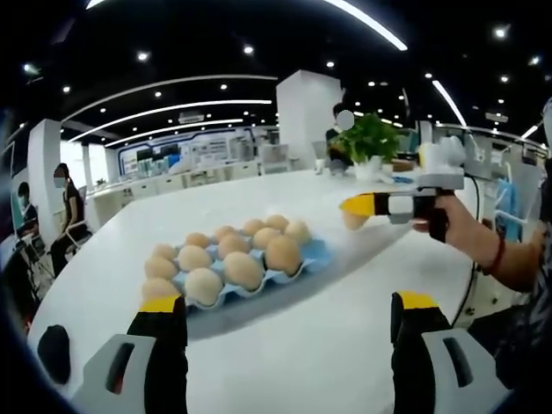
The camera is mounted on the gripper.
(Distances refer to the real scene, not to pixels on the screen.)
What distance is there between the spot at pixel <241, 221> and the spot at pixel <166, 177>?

about 245.4 cm

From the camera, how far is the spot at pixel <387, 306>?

about 15.6 cm

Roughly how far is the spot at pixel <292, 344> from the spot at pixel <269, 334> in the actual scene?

about 2.5 cm

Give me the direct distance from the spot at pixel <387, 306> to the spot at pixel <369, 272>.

about 6.5 cm

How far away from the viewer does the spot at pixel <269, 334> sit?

about 14.8 cm

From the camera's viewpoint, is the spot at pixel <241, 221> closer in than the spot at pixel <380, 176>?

yes

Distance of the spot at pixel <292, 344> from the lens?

about 13.4 cm

